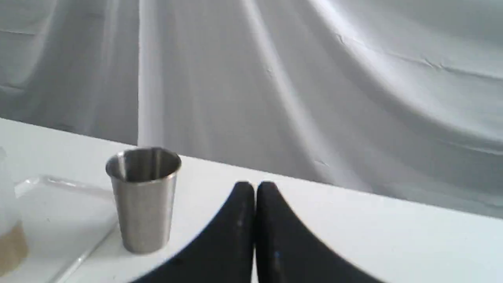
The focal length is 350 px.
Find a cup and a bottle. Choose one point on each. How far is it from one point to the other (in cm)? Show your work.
Cup: pixel (142, 168), depth ≈ 48.2 cm
Bottle: pixel (13, 239), depth ≈ 41.4 cm
Offset in the image plane ≈ 15.1 cm
Depth offset = 48.2 - 41.4 = 6.8 cm
Straight-line distance = √(offset in the image plane² + depth offset²) = √(15.1² + 6.8²) = 16.6 cm
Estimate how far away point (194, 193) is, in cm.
62.3
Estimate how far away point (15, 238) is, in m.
0.419
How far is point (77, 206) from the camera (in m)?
0.545
